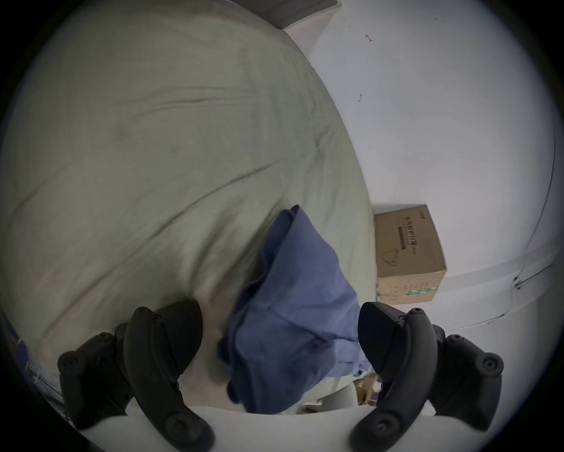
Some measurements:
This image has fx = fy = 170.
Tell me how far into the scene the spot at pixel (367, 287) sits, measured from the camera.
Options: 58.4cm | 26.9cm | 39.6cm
58.4cm
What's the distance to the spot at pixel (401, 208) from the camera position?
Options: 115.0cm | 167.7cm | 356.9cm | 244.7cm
115.0cm
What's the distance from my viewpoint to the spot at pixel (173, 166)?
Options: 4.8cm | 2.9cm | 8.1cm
8.1cm
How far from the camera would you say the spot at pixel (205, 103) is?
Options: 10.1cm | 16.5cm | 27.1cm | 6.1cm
10.1cm
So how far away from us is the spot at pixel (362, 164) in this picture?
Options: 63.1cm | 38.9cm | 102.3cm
102.3cm
